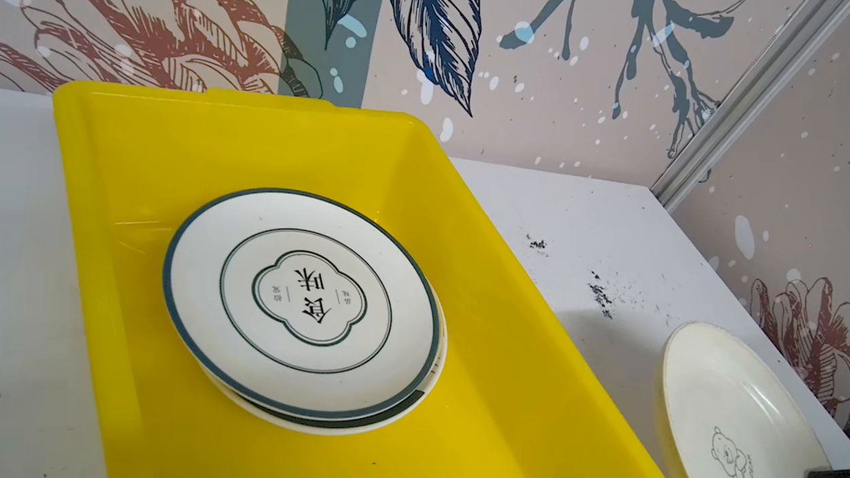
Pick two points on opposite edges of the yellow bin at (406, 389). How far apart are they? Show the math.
True size ≈ 24.1 cm
Opposite edges: (102, 432), (586, 364)
Apparent size = sqrt((586 - 102)^2 + (432 - 364)^2) = 489 px
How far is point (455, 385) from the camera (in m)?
0.35
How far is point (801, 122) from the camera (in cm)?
64.0
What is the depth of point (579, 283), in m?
0.52
